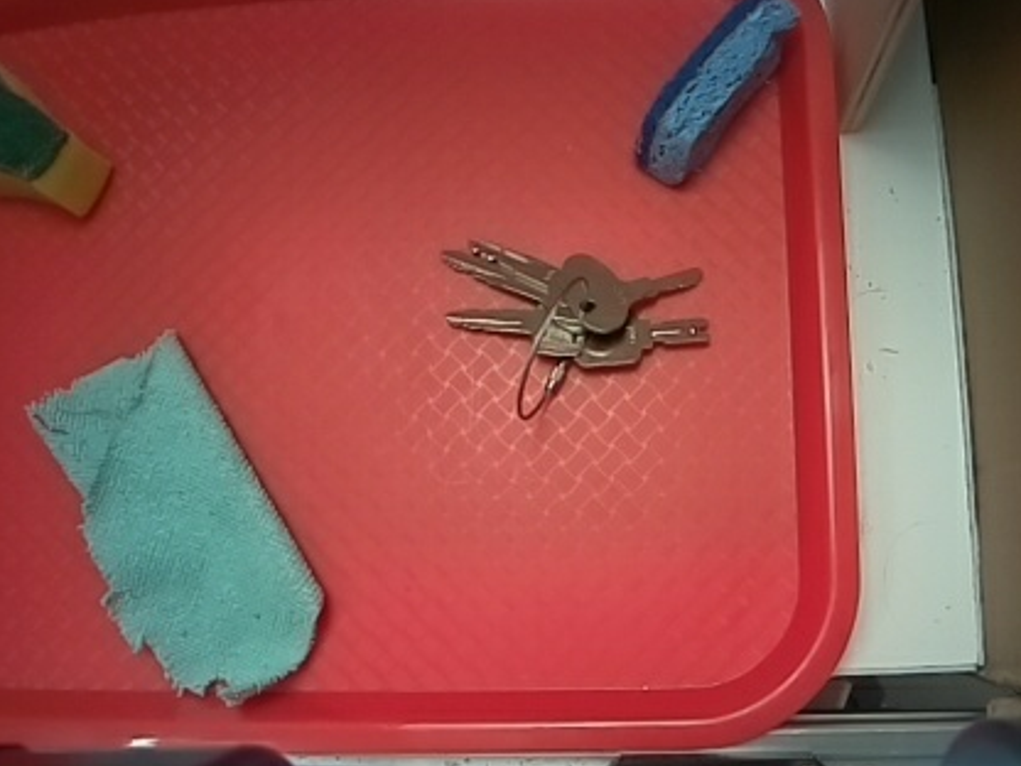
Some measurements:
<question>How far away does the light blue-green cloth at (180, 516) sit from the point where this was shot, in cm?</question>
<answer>28.0 cm</answer>
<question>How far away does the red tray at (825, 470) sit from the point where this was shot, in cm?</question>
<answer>27.8 cm</answer>
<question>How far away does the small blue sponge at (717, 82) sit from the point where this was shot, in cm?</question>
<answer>27.7 cm</answer>
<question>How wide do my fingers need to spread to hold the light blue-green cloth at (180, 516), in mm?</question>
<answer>66 mm</answer>
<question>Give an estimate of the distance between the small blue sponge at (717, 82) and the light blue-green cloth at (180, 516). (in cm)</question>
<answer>24.2 cm</answer>
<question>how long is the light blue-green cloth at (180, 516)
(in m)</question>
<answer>0.129 m</answer>
